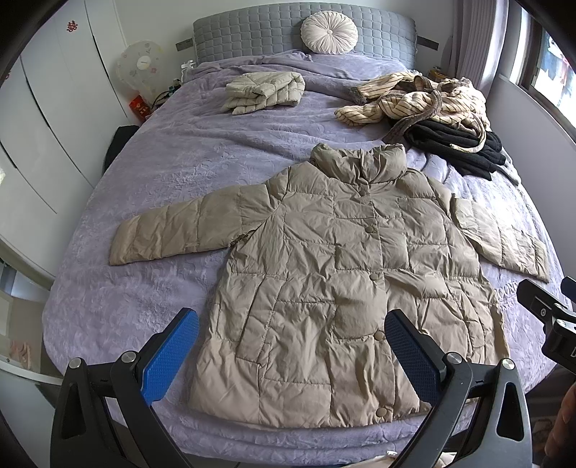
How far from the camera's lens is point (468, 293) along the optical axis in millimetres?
337

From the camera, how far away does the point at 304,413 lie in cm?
24.7

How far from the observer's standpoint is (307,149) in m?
0.61

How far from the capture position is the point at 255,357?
30.8 centimetres

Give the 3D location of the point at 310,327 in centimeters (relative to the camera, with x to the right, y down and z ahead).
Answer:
(3.3, 12.7, 33.4)

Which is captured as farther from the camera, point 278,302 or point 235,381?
point 278,302

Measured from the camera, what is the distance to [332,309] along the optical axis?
0.35m

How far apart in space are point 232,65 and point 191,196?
3.602ft

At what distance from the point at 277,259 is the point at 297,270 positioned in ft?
0.14

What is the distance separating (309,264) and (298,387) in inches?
8.36

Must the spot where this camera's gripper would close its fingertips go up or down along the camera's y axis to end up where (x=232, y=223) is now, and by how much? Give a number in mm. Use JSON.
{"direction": "up", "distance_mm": 84}

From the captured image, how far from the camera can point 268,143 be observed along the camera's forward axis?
0.63 metres

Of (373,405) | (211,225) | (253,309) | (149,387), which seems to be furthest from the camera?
(211,225)

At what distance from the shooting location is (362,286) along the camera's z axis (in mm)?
362

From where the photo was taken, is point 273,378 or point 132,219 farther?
point 132,219

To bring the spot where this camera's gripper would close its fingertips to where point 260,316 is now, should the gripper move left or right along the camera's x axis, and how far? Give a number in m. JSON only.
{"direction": "left", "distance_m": 0.047}

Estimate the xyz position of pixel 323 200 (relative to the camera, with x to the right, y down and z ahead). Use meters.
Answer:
(0.074, -0.103, 0.487)

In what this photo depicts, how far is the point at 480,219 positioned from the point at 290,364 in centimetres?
56.2

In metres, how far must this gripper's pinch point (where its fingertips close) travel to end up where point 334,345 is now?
0.23

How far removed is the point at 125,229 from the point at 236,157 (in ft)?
1.25

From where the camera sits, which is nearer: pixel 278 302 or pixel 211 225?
pixel 278 302

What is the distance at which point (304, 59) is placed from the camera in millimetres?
1071

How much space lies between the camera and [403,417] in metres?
0.23

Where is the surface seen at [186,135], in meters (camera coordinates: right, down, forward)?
(-0.412, -0.444, 0.743)

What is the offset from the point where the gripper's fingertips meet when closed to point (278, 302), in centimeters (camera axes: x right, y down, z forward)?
(-1.9, 5.8, 23.0)

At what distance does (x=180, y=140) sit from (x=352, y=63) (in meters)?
1.15

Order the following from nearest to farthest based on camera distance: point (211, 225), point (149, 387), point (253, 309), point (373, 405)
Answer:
point (149, 387) < point (373, 405) < point (253, 309) < point (211, 225)
